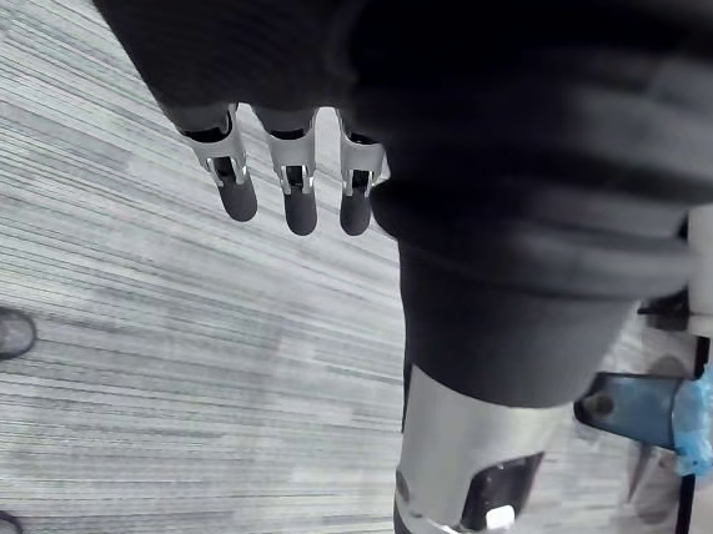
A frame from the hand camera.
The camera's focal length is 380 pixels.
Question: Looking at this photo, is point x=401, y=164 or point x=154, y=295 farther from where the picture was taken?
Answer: Point x=154, y=295 is deeper.

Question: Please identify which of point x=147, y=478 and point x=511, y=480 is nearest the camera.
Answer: The nearer one is point x=511, y=480.

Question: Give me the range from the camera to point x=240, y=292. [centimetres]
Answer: It's about 60.1 cm away.

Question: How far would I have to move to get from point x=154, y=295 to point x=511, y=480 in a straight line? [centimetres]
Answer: Estimated: 55.7 cm.

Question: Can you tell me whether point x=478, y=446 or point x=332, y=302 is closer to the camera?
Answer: Going with point x=478, y=446.

